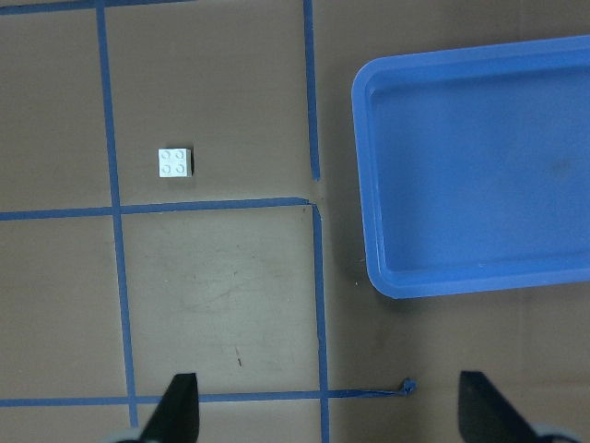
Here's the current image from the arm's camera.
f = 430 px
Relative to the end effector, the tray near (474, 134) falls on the right.
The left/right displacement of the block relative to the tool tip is 157 millimetres to the left.
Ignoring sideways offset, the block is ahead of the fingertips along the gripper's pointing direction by 348 millimetres.
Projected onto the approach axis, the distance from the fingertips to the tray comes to 350 millimetres.
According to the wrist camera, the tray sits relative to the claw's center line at 121 millimetres up.
